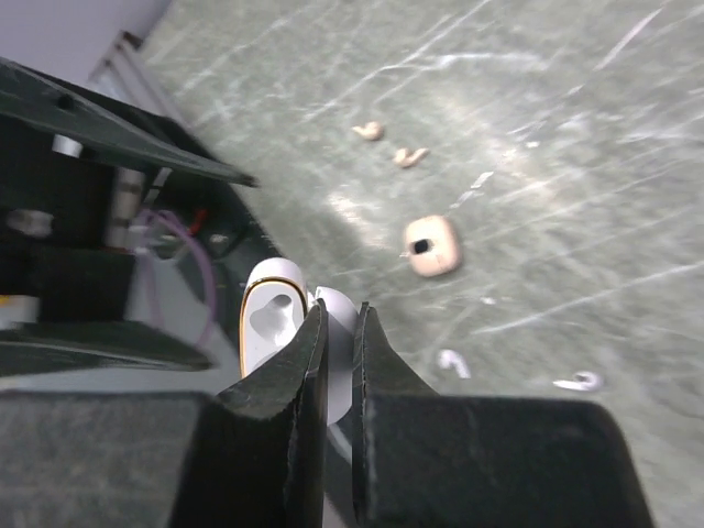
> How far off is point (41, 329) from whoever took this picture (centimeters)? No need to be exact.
Depth: 20cm.
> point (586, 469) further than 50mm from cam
No
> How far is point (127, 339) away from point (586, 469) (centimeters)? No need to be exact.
The distance is about 22cm.
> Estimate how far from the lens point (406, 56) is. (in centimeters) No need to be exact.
Around 44cm.
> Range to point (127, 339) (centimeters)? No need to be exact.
About 21cm from the camera.
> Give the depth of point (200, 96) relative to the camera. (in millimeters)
That's 562mm.
